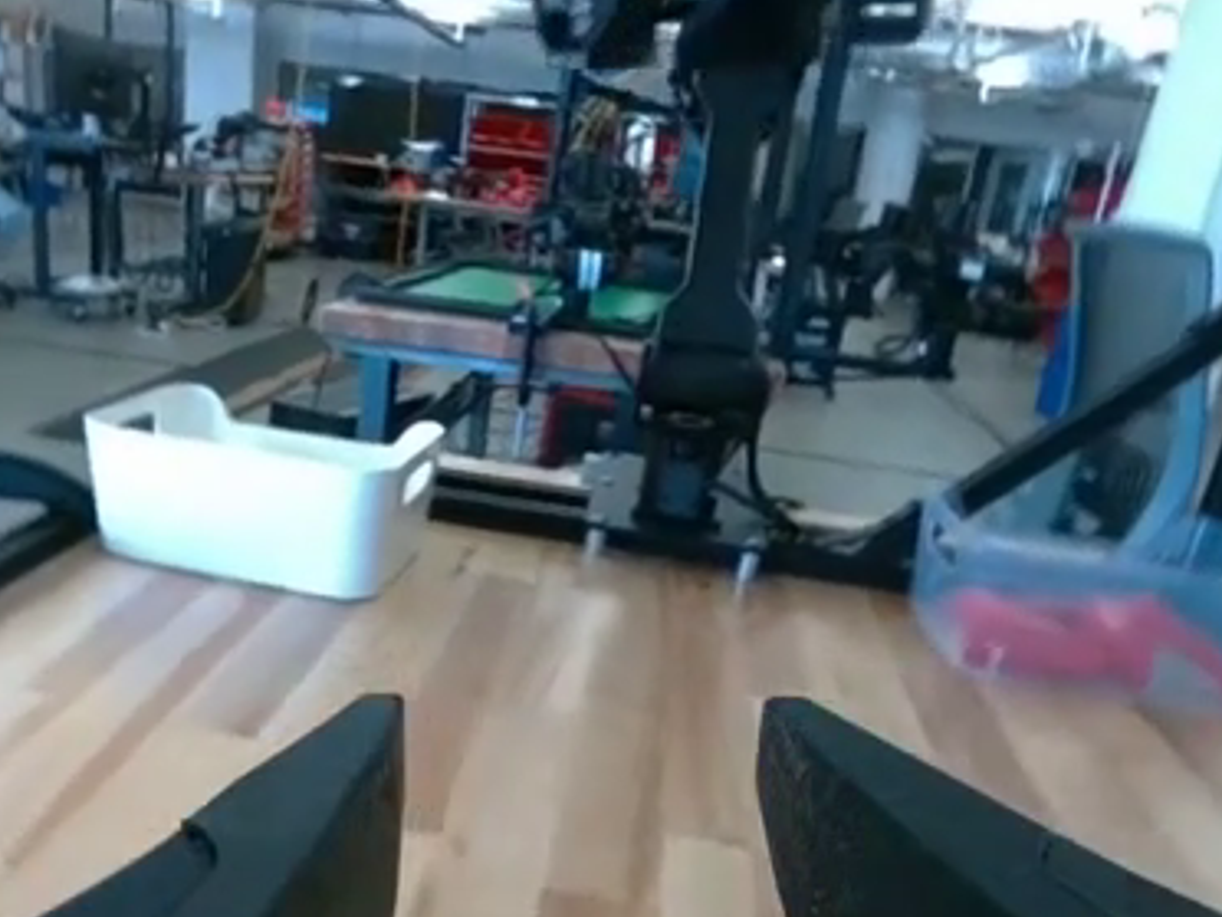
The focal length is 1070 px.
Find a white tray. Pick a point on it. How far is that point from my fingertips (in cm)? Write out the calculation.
Where the fingertips would meet: pixel (602, 752), depth ≈ 11.0 cm
White tray: pixel (238, 501), depth ≈ 60.3 cm
Ahead = object depth - fingertip depth = 60.3 - 11.0 = 49.3 cm
Right of the fingertips ≈ -16.0 cm
Down from the fingertips ≈ -5.6 cm
Straight-line distance = sqrt(ahead^2 + right^2 + down^2) = sqrt(49.3^2 + (-16.0)^2 + (-5.6)^2) = 52.1 cm
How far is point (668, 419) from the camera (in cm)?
73.5
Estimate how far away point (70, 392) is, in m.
4.63
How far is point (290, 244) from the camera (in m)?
4.80
